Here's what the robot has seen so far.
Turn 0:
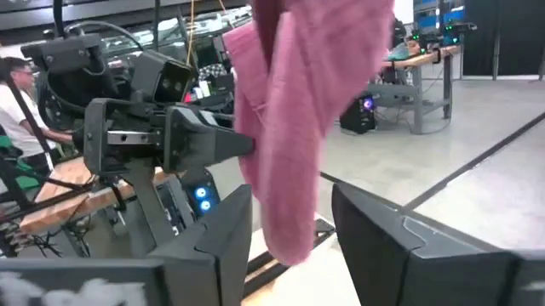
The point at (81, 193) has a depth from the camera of one hundred forty-four centimetres.
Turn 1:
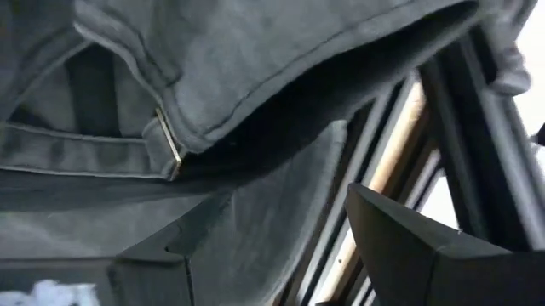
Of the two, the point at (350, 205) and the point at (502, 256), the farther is the point at (350, 205).
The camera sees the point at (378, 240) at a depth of eight centimetres.
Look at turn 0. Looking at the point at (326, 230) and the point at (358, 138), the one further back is the point at (358, 138).
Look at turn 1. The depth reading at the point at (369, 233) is nine centimetres.
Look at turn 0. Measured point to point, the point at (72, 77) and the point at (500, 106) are four hundred sixty-six centimetres apart.
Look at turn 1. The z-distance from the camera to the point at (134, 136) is twelve centimetres.
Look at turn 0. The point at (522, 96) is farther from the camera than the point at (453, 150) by ninety-one centimetres.
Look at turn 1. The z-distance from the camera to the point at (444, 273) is six centimetres.
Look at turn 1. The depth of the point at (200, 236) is seven centimetres.
